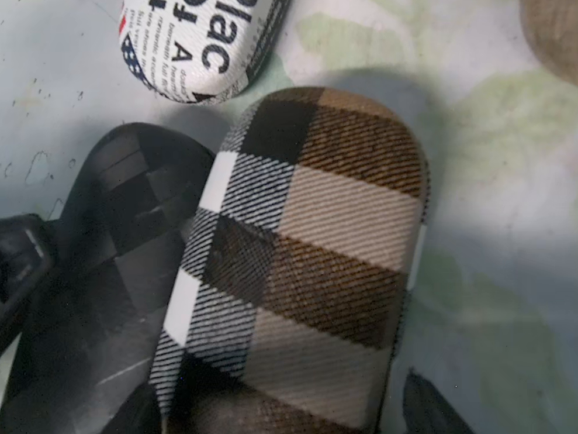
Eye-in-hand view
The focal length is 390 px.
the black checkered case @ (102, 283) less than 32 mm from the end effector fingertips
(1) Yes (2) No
2
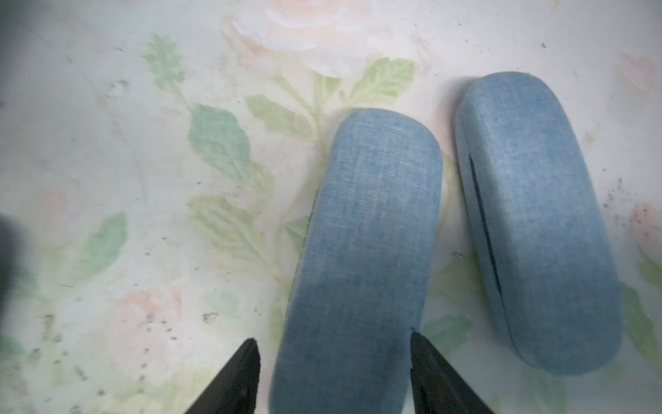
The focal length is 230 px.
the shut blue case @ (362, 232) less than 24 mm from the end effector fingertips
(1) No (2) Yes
1
